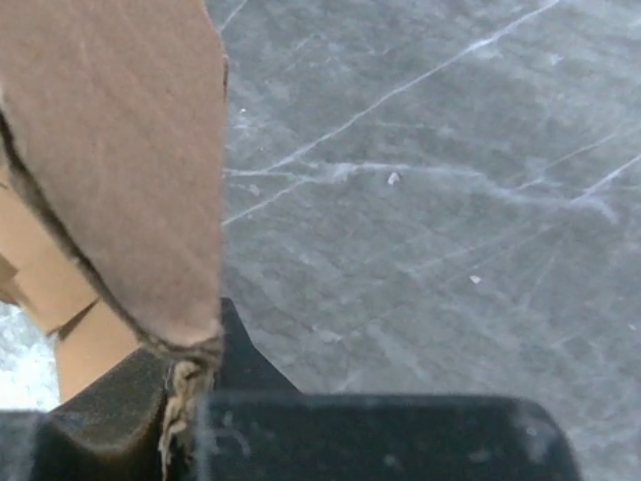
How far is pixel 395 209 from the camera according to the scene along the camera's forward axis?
1.198 ft

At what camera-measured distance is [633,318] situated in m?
0.325

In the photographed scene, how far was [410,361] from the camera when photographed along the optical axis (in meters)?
0.330

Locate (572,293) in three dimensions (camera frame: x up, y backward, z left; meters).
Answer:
(-0.027, -0.333, -0.127)

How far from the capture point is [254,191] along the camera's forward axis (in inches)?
15.10

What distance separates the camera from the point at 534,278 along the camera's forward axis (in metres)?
0.339

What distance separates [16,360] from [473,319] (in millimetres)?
277

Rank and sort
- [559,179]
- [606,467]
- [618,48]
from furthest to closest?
[618,48], [559,179], [606,467]

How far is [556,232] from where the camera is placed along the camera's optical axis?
34.7 centimetres

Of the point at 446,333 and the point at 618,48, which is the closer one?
the point at 446,333

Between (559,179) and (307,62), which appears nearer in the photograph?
(559,179)

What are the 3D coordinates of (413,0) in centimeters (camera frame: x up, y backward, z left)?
(16.3, -42.4, -6.1)

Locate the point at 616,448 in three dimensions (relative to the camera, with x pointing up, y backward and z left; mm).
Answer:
(-96, -303, -136)

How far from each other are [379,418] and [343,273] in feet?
1.050

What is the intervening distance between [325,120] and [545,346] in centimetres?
18.5

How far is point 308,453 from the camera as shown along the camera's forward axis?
3.2cm

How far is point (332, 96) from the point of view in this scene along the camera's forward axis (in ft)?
1.321

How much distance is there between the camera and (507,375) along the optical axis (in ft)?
1.054

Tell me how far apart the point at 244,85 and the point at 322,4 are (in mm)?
83

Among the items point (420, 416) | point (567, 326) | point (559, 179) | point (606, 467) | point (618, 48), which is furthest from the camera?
point (618, 48)

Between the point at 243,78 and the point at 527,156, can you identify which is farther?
the point at 243,78

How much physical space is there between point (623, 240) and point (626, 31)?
0.447 feet
